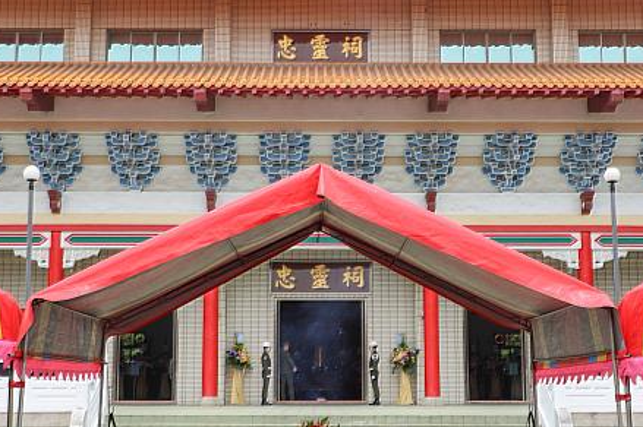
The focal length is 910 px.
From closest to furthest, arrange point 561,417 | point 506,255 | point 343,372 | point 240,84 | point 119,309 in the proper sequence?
point 506,255, point 119,309, point 561,417, point 240,84, point 343,372

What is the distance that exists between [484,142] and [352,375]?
6319mm

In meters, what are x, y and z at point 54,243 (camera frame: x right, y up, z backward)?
(-5.17, -0.58, -17.78)

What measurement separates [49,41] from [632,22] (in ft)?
40.6

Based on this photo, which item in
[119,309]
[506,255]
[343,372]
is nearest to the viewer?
[506,255]

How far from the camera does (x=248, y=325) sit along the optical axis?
64.6 feet

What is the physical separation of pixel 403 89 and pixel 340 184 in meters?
10.2

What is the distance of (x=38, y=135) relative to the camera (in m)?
17.8

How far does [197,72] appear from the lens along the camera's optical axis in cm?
1829

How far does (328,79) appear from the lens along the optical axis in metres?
17.4

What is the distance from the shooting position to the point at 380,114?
18.0 meters

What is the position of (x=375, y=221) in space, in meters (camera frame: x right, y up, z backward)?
(0.40, -0.06, -6.80)

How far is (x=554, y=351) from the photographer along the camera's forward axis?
802 centimetres

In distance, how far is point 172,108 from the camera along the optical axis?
1812 centimetres

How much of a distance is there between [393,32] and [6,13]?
27.0 ft

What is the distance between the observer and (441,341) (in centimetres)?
1935

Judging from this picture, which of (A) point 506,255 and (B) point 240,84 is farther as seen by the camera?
(B) point 240,84

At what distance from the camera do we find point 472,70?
60.7ft

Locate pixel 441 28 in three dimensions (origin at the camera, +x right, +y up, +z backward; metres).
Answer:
(2.55, 3.94, -19.49)

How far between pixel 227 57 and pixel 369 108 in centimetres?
340

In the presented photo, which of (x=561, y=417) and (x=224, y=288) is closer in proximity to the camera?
(x=561, y=417)

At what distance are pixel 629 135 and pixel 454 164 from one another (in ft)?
11.4

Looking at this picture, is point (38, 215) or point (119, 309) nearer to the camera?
point (119, 309)
